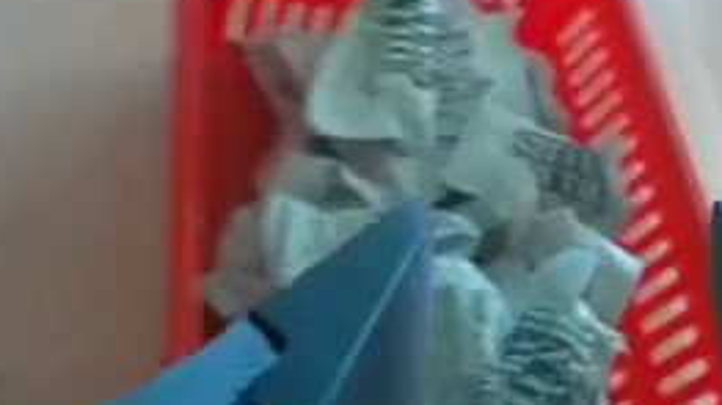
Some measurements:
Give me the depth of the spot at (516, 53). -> I'd say 8.7 in.
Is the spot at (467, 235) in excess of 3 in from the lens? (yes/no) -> Yes.
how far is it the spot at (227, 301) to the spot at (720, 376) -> About 3.9 in, straight-line.
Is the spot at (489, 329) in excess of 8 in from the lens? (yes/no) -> No.
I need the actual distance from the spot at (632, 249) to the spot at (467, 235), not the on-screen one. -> Roughly 1.8 in in a straight line.
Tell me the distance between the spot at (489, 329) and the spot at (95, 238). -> Just about 3.7 in.
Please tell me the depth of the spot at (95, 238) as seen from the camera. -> Looks like 8.1 in.
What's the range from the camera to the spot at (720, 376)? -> 7.0 in from the camera.
